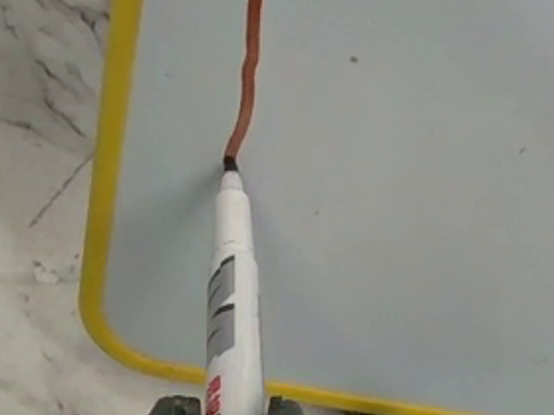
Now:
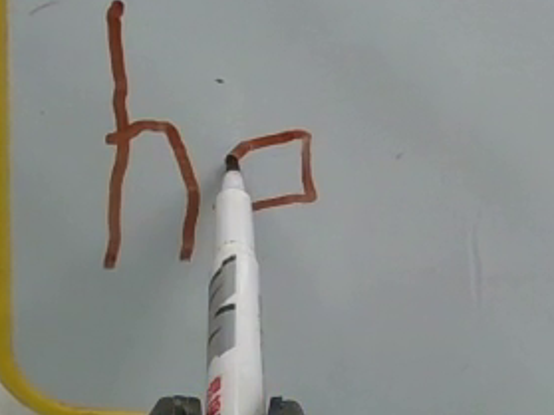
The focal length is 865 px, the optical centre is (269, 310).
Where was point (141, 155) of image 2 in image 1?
[261, 126]
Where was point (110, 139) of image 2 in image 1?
[233, 108]
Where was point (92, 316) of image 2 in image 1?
[187, 275]
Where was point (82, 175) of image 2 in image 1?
[201, 137]
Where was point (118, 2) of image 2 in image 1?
out of view
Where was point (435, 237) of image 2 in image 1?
[545, 232]
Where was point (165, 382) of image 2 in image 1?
hidden
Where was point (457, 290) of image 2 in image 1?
out of view
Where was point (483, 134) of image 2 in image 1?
out of view
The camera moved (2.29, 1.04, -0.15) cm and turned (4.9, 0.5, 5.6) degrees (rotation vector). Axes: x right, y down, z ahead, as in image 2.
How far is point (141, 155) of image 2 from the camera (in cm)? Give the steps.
Match in image 1: (261, 126)
Lens distortion: small
Corrected for the turn = (261, 126) rotated by (-4.9, -0.5, -5.6) degrees = (240, 204)
Disparity in x = 240 - 141 = 99 px
Pixels from centre = 240 - 269 = -29 px
Depth = (focal length × move right - pixels from centre × move ahead) / disparity = (865 × 2.29 - (-29) × (-0.15)) / 99 = (1980.85 - 4.35) / 99 = 1976.5 / 99 = 20.0 cm
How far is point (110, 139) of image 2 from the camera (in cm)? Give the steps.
Match in image 1: (233, 108)
Lens distortion: small
Corrected for the turn = (233, 108) rotated by (-4.9, -0.5, -5.6) degrees = (210, 189)
Disparity in x = 210 - 110 = 100 px
Pixels from centre = 210 - 269 = -59 px
Depth = (focal length × move right - pixels from centre × move ahead) / disparity = (865 × 2.29 - (-59) × (-0.15)) / 100 = (1980.85 - 8.85) / 100 = 1972 / 100 = 19.7 cm
